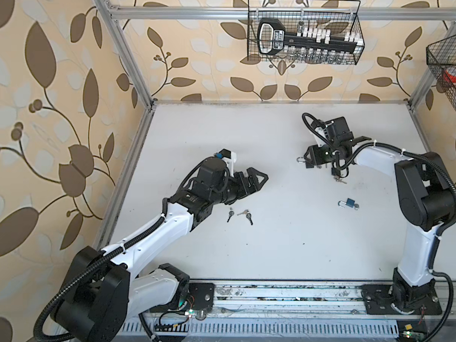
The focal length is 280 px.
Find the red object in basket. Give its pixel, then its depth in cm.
(451, 74), 88.8 cm
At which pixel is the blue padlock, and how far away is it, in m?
(348, 203), 0.929 m
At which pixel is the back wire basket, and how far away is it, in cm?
(301, 31), 83.5 cm
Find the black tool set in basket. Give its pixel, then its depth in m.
(272, 37), 0.860 m
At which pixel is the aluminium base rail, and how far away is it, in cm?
(243, 308), 74.3 cm
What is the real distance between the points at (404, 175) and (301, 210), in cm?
44.3
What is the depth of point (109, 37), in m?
0.993
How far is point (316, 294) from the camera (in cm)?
76.3
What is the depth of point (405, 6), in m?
0.931
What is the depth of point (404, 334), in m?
0.718
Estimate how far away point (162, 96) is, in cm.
125.5
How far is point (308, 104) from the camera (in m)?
1.233
